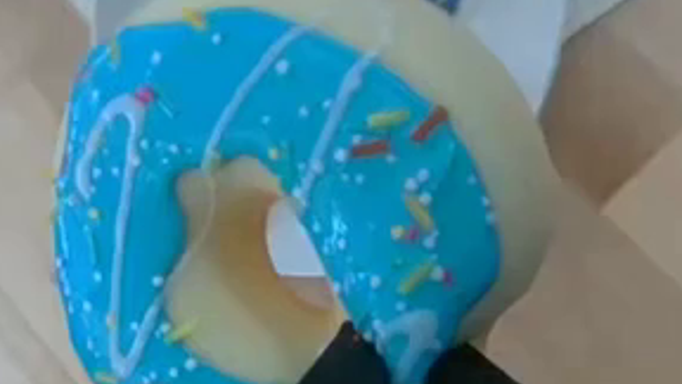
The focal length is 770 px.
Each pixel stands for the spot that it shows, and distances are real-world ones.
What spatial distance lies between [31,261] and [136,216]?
31.1 cm

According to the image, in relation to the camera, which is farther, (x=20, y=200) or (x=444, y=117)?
(x=20, y=200)

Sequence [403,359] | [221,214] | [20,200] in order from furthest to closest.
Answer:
[20,200] → [221,214] → [403,359]

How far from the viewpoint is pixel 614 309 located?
0.265 meters

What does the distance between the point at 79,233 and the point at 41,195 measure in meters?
0.292

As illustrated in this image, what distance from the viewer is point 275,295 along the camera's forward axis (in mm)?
114

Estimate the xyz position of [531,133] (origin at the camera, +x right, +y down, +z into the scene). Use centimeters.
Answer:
(2.4, -0.7, 9.7)

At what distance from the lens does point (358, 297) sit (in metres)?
0.091

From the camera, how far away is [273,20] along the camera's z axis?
0.095 m

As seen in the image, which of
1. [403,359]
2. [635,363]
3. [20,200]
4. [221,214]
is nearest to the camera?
[403,359]

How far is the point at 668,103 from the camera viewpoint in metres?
0.255

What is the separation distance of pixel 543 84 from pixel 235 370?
0.174 meters

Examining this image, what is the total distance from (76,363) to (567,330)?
0.791ft

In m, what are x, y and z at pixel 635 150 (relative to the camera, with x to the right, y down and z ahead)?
(0.100, -0.014, 0.260)

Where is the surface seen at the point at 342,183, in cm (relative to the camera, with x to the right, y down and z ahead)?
(0.0, -0.1, 9.1)

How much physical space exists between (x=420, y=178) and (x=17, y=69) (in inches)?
13.74

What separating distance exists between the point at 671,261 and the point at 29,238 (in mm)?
300

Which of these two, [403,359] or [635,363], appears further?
[635,363]

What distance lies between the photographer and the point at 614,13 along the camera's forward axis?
0.858 ft

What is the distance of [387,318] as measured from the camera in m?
0.089

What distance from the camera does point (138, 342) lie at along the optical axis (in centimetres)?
11.1

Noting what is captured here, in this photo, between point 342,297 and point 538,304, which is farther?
point 538,304

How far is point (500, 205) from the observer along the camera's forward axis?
0.293 feet
